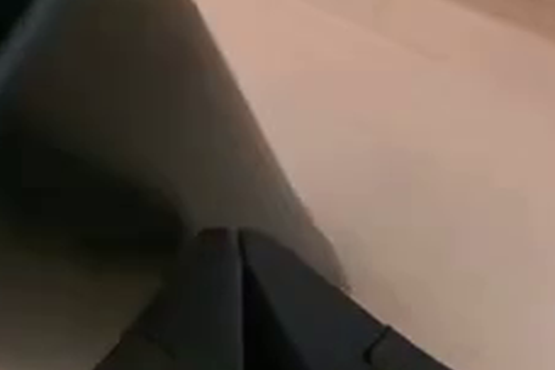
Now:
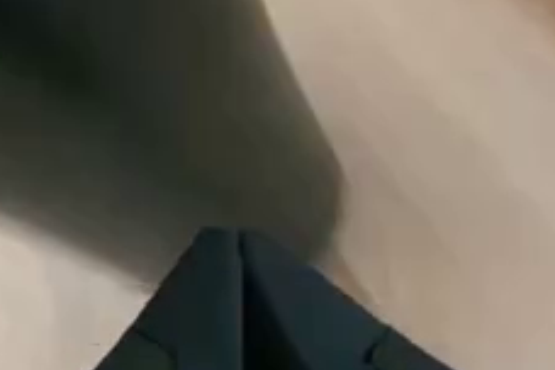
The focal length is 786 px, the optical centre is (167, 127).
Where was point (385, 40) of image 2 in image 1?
out of view
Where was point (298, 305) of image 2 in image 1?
on the gripper
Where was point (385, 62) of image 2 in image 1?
out of view
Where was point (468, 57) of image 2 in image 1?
out of view
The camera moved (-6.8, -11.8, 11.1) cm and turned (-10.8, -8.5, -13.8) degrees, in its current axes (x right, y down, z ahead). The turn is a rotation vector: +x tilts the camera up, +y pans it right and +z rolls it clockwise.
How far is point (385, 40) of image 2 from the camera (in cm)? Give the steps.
Same point in image 1: out of view, so can't triangulate
Estimated depth ≈ 21.1 cm
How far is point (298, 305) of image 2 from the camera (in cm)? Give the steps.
Same point in image 1: it moves with the camera, so can't triangulate
Estimated depth ≈ 8.0 cm
